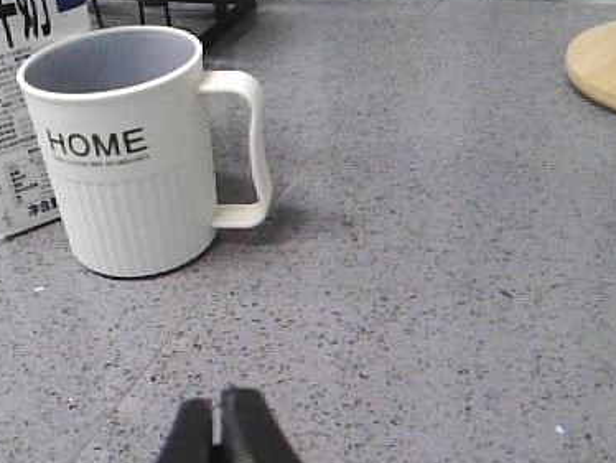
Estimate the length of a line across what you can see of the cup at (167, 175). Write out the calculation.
Physical size ≈ 11.5 cm
Edge pixels: (120, 27), (194, 259)
Apparent size = √((194 − 120)² + (259 − 27)²) = 244 px
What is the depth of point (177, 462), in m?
0.093
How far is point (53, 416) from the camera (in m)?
0.310
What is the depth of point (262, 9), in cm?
67.7
